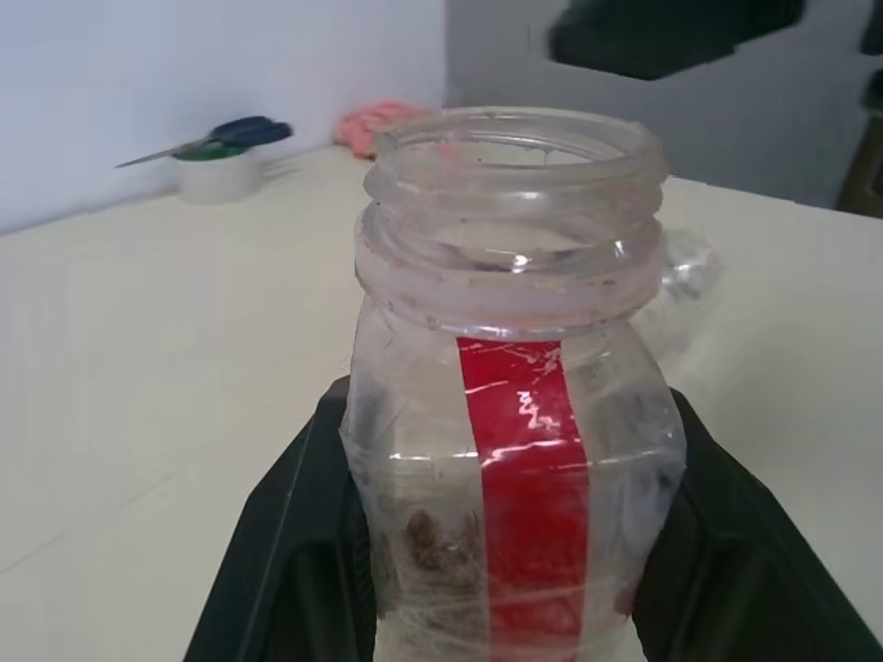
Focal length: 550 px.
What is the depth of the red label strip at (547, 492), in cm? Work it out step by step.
Actual size ≈ 1.1 cm
Opposite edges: (484, 499), (588, 488)
Size in pixels = √((588 − 484)² + (499 − 488)²) = 105 px
Distance from the camera = focal length × actual size / size in pixels = 550 × 1.1 / 105 = 5.8 cm
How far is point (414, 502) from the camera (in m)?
0.061
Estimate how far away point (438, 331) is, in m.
0.068
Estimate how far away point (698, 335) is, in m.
0.351
